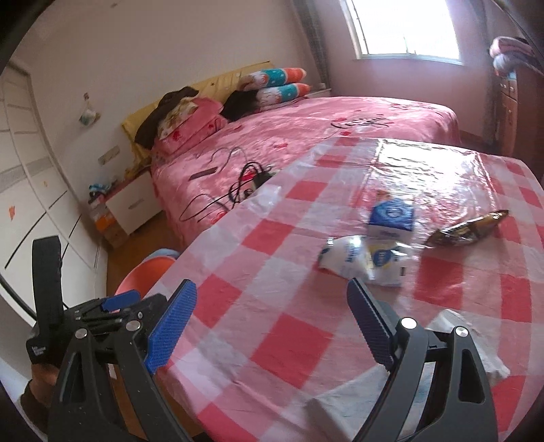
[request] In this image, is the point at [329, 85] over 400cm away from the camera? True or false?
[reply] false
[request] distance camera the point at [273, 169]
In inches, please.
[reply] It's roughly 27.6in from the lens.
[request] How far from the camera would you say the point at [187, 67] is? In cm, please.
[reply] About 163.2cm.
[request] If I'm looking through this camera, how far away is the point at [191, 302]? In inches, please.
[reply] 4.1in.
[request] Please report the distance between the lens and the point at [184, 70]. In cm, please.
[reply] The camera is 163.5cm from the point at [184, 70].
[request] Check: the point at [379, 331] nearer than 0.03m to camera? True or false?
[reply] false
